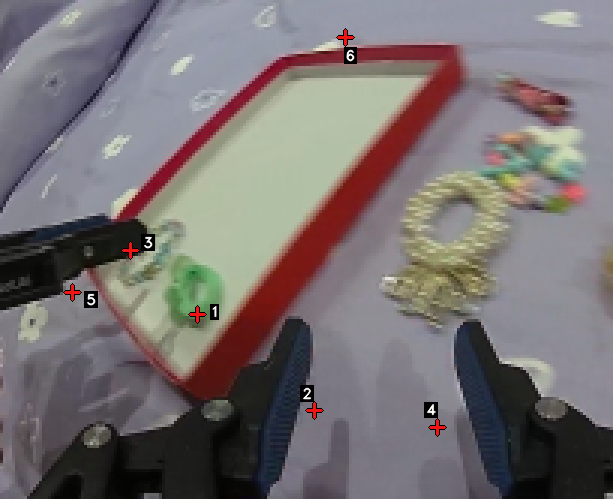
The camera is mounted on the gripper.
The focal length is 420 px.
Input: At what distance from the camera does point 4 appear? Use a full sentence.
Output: Point 4 appears at a camera distance of 15.2 centimetres.
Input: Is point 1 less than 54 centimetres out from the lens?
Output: Yes
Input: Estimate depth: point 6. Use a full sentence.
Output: The depth at point 6 is 40.5 centimetres.
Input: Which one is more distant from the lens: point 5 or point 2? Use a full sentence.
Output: As for point 5 and point 2, the farther away is point 5.
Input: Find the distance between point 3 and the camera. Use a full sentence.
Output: The camera is separated from point 3 by 20.5 centimetres.
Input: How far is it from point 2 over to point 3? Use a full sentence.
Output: Going straight from point 2 to point 3 covers 12.0 centimetres.
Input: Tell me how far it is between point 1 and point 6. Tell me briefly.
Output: Straight-line distance, point 1 to point 6: 32.2 centimetres.
